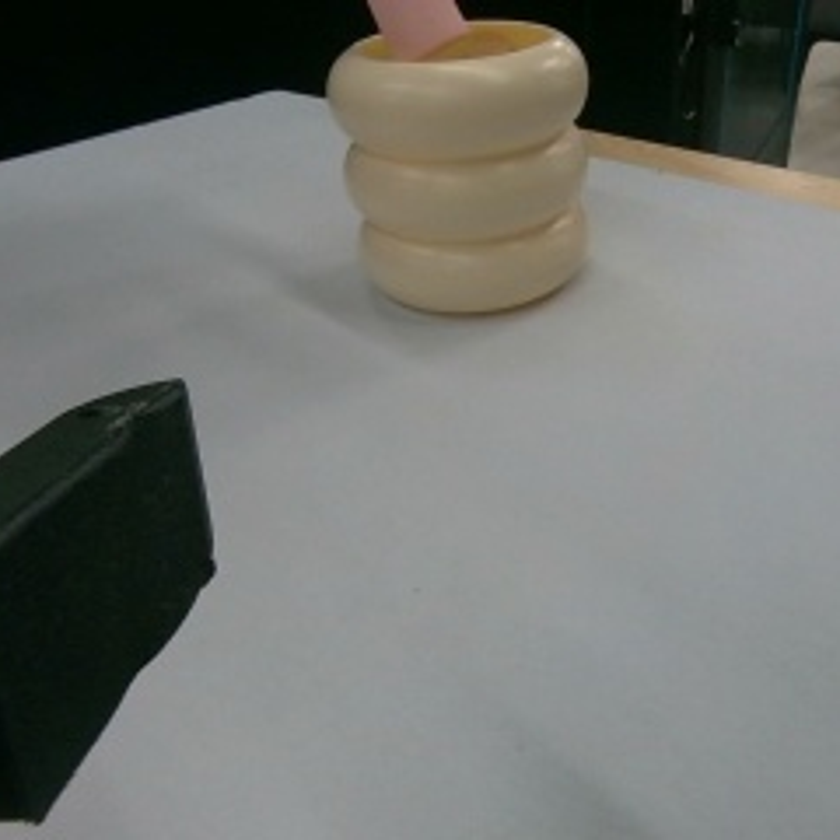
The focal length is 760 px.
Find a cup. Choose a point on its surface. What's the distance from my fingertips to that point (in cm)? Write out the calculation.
Where the fingertips would meet: at (587, 464), depth ≈ 11.2 cm
Cup: at (463, 166), depth ≈ 28.4 cm
Forward = object depth − fingertip depth = 28.4 − 11.2 = 17.2 cm
Right of the fingertips ≈ -3.2 cm
Down from the fingertips ≈ -10.1 cm
Straight-line distance = √(forward² + right² + down²) = √(17.2² + (-3.2)² + (-10.1)²) = 20.2 cm
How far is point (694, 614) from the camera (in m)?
0.191
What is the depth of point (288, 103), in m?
0.632
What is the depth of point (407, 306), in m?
0.329
